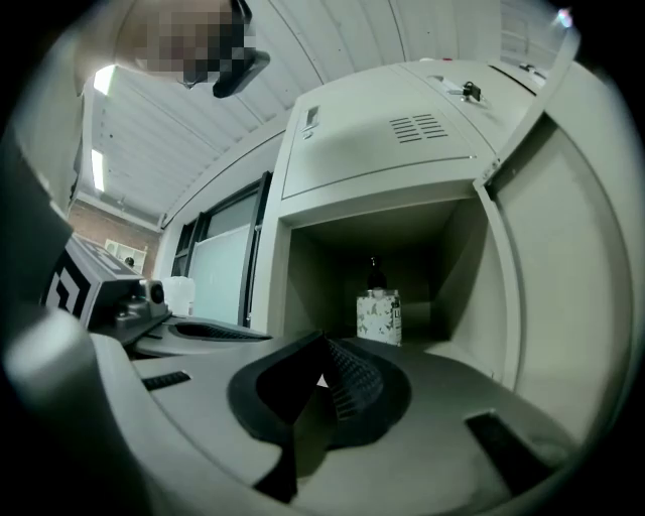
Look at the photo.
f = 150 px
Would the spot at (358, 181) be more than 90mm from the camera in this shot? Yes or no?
Yes.
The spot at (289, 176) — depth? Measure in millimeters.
218mm.
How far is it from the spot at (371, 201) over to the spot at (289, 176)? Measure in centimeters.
14cm.
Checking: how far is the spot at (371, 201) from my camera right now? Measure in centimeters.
16cm.
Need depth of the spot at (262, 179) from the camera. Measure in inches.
57in.
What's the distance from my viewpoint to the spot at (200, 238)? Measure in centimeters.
203cm.
